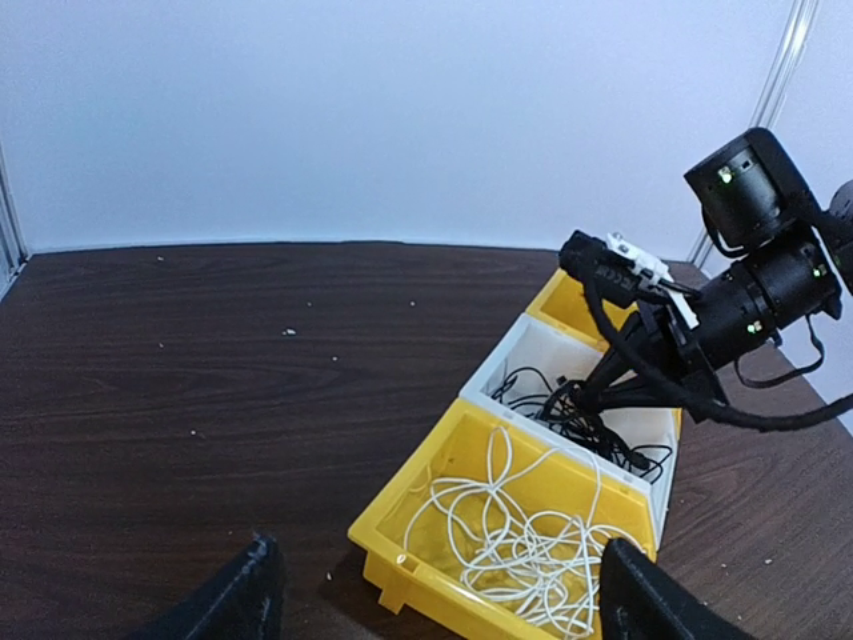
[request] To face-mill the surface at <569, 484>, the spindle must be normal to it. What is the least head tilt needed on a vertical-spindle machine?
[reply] 77°.
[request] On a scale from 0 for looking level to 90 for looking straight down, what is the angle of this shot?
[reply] 37°.
